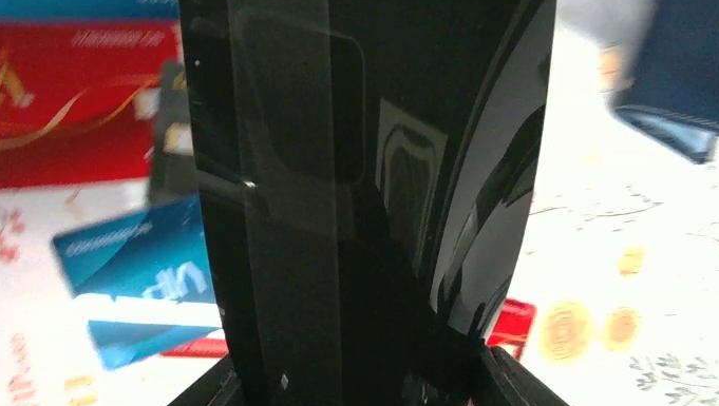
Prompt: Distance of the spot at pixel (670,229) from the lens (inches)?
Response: The depth is 10 in.

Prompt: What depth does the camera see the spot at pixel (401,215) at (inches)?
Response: The camera is 3 in from the spot at pixel (401,215).

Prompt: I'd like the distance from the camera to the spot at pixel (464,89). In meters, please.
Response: Its depth is about 0.06 m.

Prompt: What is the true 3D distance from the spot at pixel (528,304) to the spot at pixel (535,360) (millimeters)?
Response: Best guess: 32 mm.

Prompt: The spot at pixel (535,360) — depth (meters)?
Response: Depth: 0.24 m.

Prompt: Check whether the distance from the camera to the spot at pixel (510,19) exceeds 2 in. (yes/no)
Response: Yes.

